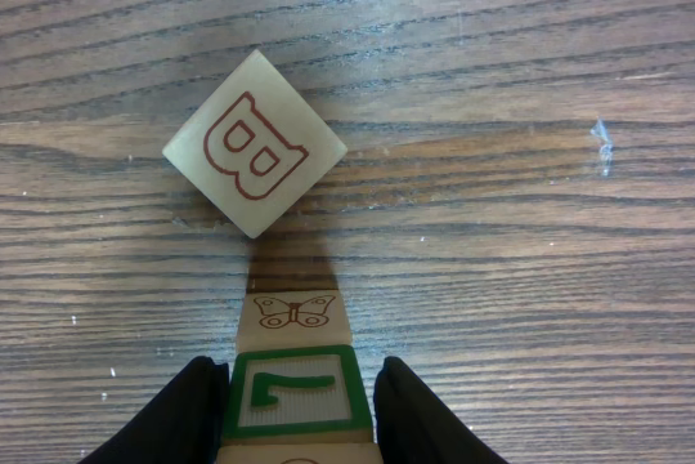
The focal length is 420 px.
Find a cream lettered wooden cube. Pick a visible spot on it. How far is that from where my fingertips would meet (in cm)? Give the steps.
Where the fingertips would meet: at (283, 381), depth ~ 9.5 cm
Cream lettered wooden cube: at (255, 147), depth ~ 9.1 cm
Forward = object depth - fingertip depth = 9.1 - 9.5 = -0.4 cm
Right of the fingertips ~ -0.6 cm
Down from the fingertips ~ -5.2 cm
Total distance = sqrt(forward**2 + right**2 + down**2) = sqrt((-0.4)**2 + (-0.6)**2 + (-5.2)**2) = 5.2 cm
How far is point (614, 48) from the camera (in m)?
0.114
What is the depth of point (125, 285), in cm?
13.4
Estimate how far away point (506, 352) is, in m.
0.142
